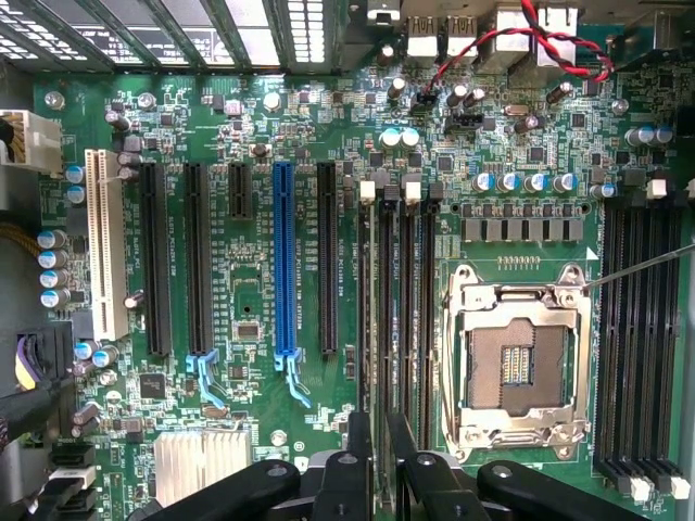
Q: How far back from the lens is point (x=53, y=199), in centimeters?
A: approximately 20.1 centimeters
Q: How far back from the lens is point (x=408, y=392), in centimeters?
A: approximately 21.6 centimeters
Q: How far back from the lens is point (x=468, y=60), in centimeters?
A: approximately 19.7 centimeters
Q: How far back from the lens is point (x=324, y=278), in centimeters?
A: approximately 20.1 centimeters
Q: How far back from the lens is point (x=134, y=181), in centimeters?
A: approximately 20.0 centimeters
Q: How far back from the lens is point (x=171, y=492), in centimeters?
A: approximately 20.7 centimeters
